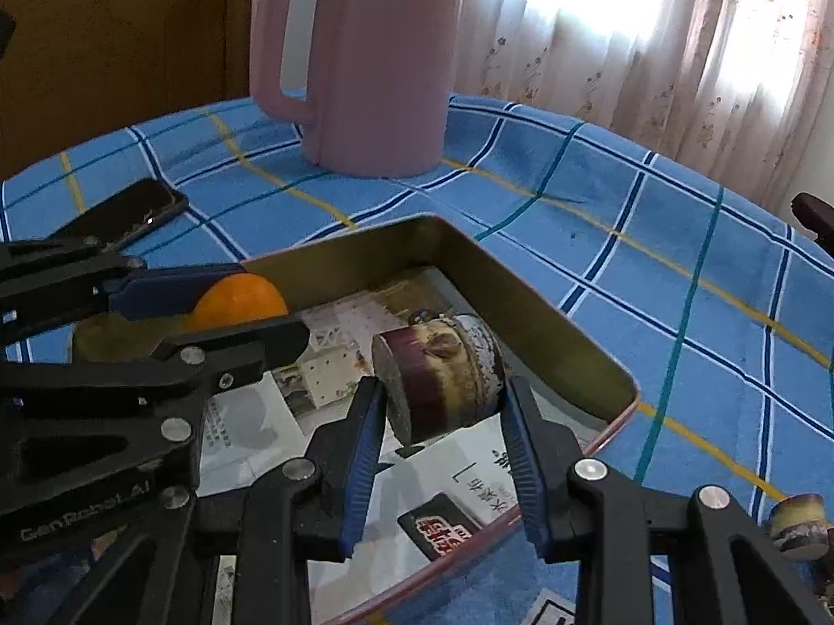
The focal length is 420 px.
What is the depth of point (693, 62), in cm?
109.5
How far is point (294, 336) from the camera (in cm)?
13.5
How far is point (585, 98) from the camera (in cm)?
110.0
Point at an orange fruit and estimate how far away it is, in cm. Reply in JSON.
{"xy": [239, 302], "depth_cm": 13.5}
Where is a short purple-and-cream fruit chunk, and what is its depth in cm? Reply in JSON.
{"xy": [441, 380], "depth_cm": 10.6}
